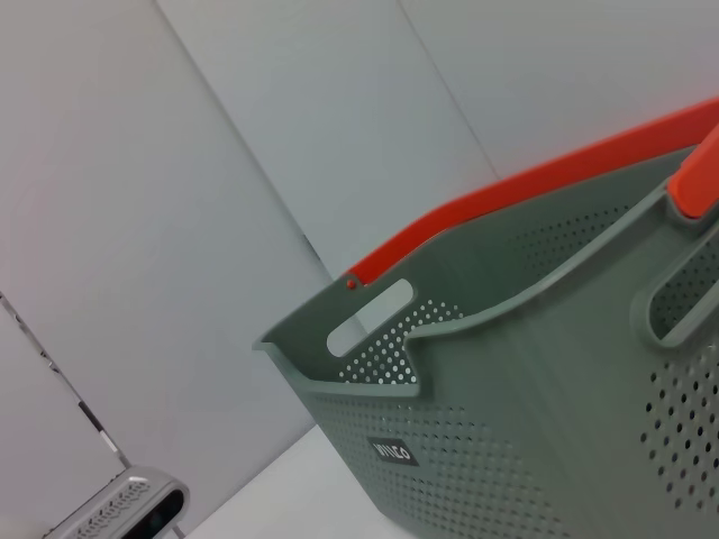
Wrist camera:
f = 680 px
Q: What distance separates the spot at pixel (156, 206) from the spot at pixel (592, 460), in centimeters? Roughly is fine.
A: Approx. 72cm.
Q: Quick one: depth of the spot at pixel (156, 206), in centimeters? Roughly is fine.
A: Approx. 90cm.
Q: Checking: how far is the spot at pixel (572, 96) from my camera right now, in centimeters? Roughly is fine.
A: Approx. 53cm.
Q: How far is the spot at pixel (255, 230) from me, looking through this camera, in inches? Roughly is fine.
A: Approx. 38in.
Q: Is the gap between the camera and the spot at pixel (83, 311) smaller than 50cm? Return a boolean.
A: False
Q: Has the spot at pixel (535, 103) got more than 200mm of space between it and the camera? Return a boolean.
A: True
